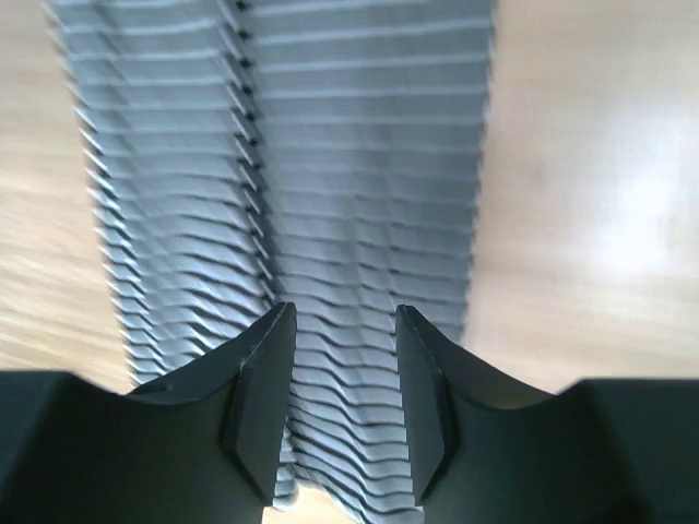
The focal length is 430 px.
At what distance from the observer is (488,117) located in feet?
0.484

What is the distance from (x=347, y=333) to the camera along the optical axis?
0.193m

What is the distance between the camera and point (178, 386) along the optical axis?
0.239 ft

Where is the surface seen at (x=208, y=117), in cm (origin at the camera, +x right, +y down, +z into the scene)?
(-6.2, -6.2, 18.3)

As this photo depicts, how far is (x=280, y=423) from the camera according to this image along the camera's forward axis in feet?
0.383

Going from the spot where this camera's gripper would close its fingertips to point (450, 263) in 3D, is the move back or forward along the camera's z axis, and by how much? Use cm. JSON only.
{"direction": "forward", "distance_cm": 1.9}

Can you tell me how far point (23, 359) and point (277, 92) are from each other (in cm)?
28.0

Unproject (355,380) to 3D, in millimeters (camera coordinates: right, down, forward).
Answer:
(2, 56, 201)

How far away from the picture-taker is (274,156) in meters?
0.180

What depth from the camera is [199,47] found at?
173 millimetres

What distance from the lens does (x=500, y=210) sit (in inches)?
6.21

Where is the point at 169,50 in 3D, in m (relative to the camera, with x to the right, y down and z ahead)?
(-0.076, -0.088, 0.177)

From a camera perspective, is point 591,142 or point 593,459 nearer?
point 593,459

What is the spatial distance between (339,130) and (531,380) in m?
0.130

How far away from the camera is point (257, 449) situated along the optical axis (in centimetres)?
9.0

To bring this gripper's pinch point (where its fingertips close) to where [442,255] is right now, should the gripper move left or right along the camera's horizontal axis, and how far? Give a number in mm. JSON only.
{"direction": "right", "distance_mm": 39}

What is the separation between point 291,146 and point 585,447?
0.160m

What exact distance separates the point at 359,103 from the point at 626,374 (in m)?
0.147

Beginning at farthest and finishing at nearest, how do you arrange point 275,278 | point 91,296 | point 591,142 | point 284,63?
1. point 91,296
2. point 275,278
3. point 284,63
4. point 591,142

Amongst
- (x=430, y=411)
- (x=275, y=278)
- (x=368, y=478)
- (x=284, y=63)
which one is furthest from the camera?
(x=368, y=478)

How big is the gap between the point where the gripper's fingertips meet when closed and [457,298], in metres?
0.051

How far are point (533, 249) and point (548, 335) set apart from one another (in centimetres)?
3.7

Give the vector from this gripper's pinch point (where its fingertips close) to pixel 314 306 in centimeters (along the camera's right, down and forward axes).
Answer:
(-1.4, 0.2, 4.5)

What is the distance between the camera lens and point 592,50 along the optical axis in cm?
13.1

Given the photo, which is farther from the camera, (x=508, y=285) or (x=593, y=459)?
(x=508, y=285)

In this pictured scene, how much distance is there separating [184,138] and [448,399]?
0.556 ft
